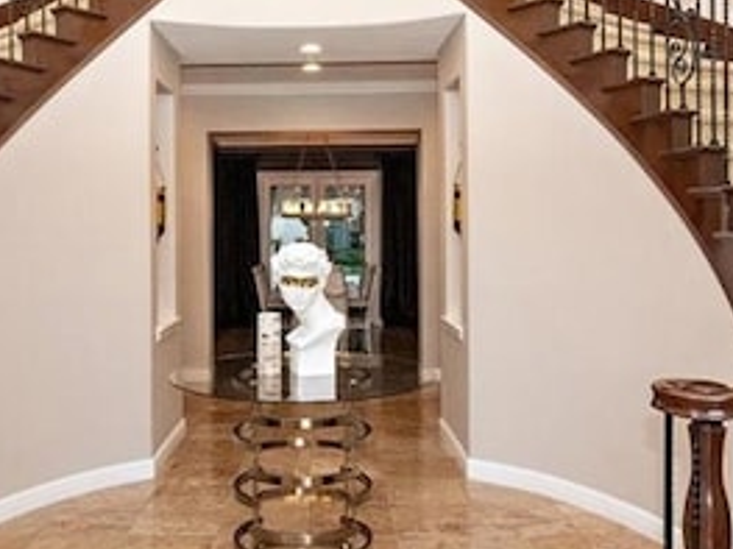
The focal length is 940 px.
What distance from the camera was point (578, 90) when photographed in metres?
4.43

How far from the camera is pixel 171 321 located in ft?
19.0

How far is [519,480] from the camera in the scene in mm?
5063

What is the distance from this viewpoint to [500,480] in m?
5.13

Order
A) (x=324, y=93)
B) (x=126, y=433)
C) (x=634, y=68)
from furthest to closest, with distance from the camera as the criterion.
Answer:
(x=324, y=93) → (x=126, y=433) → (x=634, y=68)

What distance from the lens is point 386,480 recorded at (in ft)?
17.1

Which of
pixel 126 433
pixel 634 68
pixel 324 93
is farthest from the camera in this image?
pixel 324 93

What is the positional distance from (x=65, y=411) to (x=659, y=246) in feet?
9.87

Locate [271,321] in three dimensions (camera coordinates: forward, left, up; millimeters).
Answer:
(4221, 435, -211)

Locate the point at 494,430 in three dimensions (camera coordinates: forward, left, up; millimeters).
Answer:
(5178, -684, -841)

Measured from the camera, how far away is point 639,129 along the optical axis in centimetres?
410

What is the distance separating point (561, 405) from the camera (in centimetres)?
486

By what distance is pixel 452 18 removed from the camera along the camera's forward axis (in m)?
5.19

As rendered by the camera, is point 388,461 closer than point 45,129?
No

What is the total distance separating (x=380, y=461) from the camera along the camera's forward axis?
18.5 feet

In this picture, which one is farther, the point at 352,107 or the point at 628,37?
the point at 352,107

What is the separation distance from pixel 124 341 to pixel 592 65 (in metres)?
2.77

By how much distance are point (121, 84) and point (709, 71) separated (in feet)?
9.77

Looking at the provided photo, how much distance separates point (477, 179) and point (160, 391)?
7.09 ft

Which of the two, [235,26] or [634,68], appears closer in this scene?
[634,68]

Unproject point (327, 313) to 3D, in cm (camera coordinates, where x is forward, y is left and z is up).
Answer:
(404, 18, -16)

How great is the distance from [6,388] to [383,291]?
21.7 ft

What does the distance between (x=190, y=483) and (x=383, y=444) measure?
1.40m
